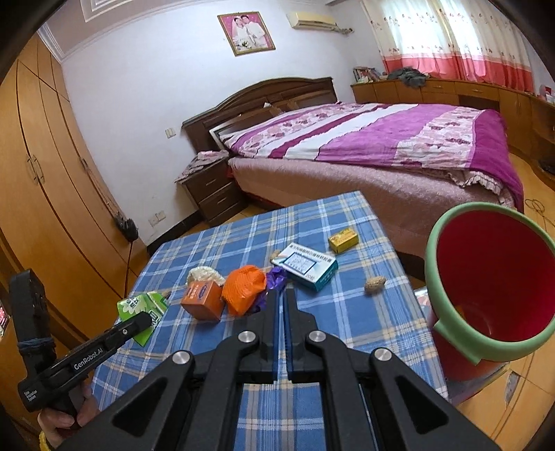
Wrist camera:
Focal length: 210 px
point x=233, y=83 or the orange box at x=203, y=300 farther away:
point x=233, y=83
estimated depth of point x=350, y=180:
78 cm
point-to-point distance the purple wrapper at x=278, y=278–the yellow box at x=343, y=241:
11 cm
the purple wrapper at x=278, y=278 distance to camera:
29 cm
